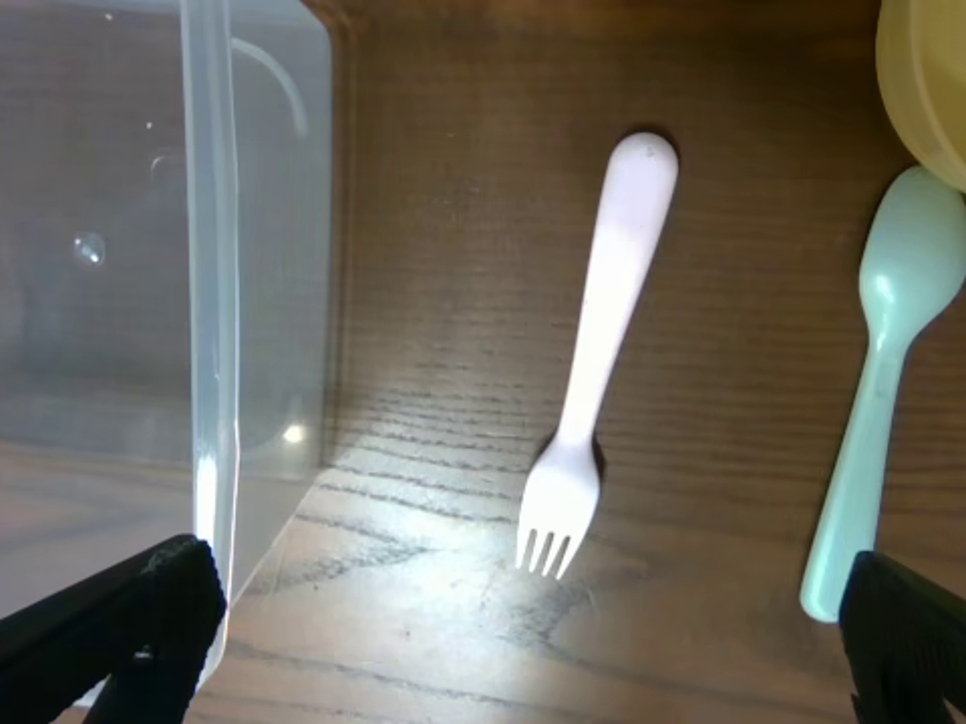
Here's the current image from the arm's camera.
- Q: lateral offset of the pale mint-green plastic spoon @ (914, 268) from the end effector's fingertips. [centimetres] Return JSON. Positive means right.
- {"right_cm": 12.2}
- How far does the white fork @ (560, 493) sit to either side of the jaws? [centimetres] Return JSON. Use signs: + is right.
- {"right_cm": 1.3}
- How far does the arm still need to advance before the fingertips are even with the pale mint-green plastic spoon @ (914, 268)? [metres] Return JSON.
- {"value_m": 0.125}
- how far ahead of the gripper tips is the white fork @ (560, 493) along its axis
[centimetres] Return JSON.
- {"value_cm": 11.5}
